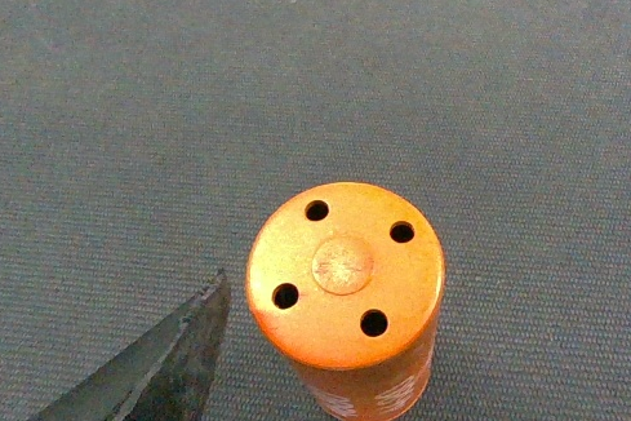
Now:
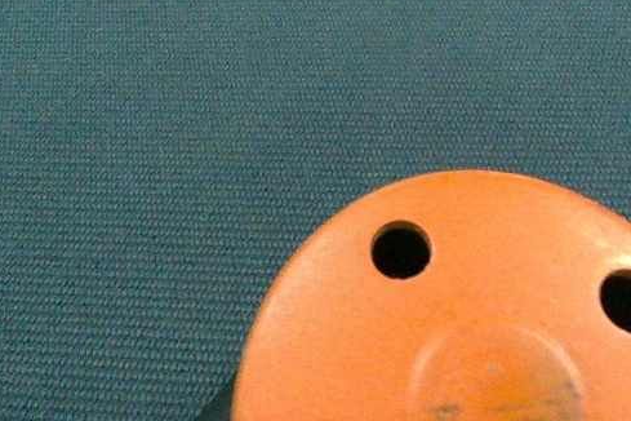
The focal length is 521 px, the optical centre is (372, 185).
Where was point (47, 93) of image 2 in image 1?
[163, 134]
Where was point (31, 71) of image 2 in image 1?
[153, 119]
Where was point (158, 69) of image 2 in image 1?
[239, 122]
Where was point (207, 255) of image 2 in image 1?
hidden
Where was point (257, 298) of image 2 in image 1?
hidden
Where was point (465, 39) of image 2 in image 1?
[452, 112]
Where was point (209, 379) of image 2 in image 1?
hidden
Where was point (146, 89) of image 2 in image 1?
[231, 135]
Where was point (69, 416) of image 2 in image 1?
hidden
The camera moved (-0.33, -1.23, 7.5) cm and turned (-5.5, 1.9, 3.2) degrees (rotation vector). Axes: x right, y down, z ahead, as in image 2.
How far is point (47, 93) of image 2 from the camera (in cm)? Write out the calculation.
Same point in image 1: (163, 134)
Lens distortion: small
With the camera's turn undone = (163, 134) rotated by (5.5, -1.9, -3.2) degrees = (136, 94)
Parallax in x = 136 - 47 = 89 px
Pixels from centre = 136 - 372 = -236 px
Depth = (focal length * move right - pixels from centre * move ahead) / parallax = (521 * (-0.33) - (-236) * 7.5) / 89 = (-171.93 - (-1770)) / 89 = 1598.07 / 89 = 18.0 cm
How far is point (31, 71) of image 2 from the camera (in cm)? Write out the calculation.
Same point in image 1: (153, 119)
Lens distortion: small
With the camera's turn undone = (153, 119) rotated by (5.5, -1.9, -3.2) degrees = (124, 79)
Parallax in x = 124 - 31 = 93 px
Pixels from centre = 124 - 372 = -248 px
Depth = (focal length * move right - pixels from centre * move ahead) / parallax = (521 * (-0.33) - (-248) * 7.5) / 93 = (-171.93 - (-1860)) / 93 = 1688.07 / 93 = 18.2 cm
